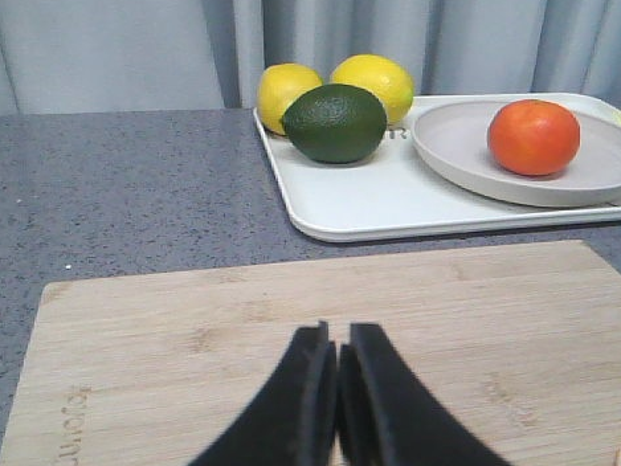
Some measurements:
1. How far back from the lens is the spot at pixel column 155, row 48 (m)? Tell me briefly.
Somewhere near 0.621 metres.
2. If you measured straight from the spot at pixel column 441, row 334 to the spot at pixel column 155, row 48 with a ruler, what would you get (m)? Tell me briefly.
I get 0.426 metres.
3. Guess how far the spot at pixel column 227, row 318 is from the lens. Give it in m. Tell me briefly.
About 0.339 metres from the camera.
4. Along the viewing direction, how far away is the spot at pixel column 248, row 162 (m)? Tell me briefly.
Estimated at 0.549 metres.
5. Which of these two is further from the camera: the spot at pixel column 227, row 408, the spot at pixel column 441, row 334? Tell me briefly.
It would be the spot at pixel column 441, row 334.
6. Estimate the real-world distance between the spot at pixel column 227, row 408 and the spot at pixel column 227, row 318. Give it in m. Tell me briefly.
0.063 metres or so.
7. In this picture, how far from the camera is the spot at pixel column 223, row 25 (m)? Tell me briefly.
0.644 metres from the camera.
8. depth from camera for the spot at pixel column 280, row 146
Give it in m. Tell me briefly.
Roughly 0.574 metres from the viewpoint.
